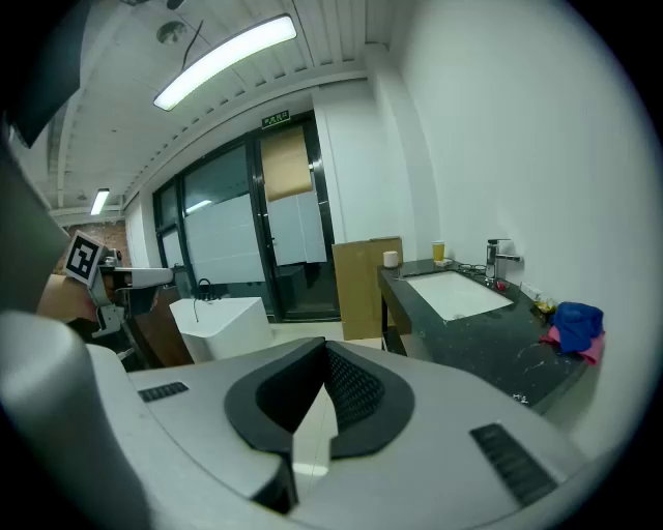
the point at (192,178)/the point at (341,299) closer to camera - The point at (341,299).
further back: the point at (298,241) or the point at (263,329) - The point at (298,241).
the point at (341,299) to the point at (330,337) dist - 52 cm.
